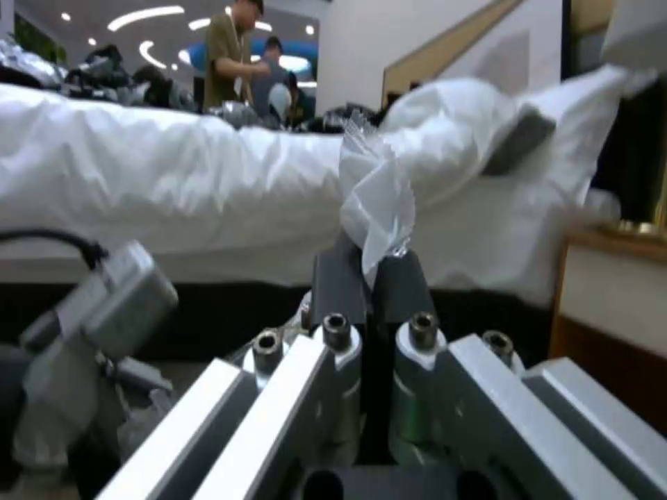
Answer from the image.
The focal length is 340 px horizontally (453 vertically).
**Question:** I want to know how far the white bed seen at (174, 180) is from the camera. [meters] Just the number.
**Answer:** 0.581

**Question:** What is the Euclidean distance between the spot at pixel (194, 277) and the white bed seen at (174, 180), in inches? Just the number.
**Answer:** 5.5

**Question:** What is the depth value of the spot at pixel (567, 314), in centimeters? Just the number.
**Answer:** 82.3

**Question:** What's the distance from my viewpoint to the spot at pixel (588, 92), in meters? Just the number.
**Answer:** 0.915

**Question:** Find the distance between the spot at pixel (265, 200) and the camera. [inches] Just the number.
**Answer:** 23.9

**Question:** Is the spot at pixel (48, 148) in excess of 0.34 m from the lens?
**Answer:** Yes.

